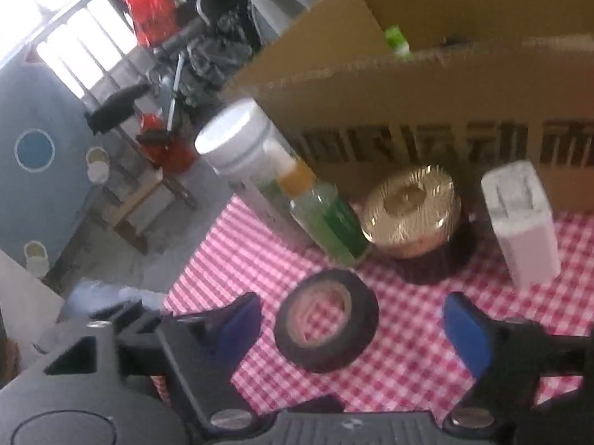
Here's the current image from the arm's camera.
From the image, the width of the black tape roll is estimated at 6.2 cm.
Width-wise, the gold-lidded jar comes in at 5.0 cm.
The gold-lidded jar has a depth from the camera of 21.2 cm.
